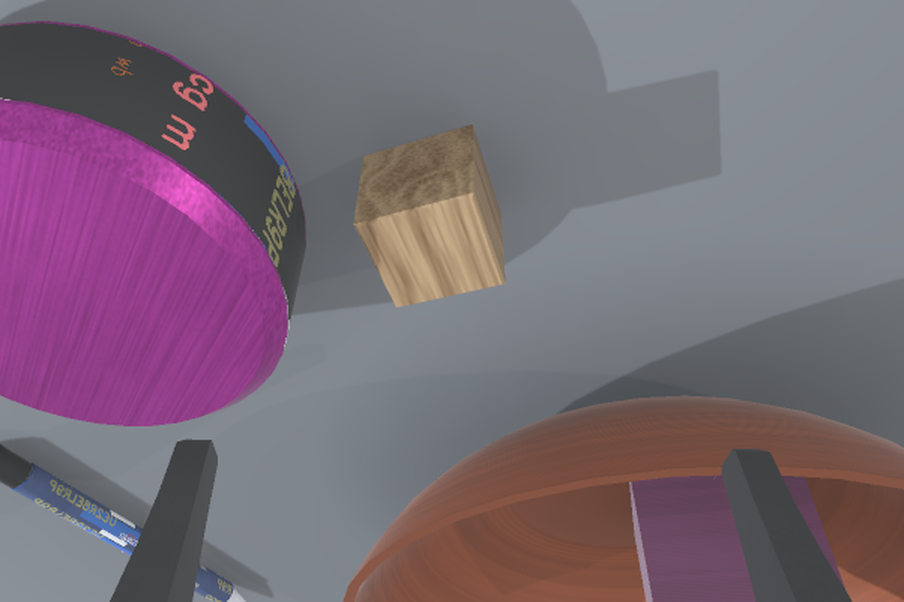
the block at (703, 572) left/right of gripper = Right.
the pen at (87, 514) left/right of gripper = Left.
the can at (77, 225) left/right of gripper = Left.
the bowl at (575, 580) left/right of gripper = Right.
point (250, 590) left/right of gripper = Left.
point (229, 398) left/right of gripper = Left.
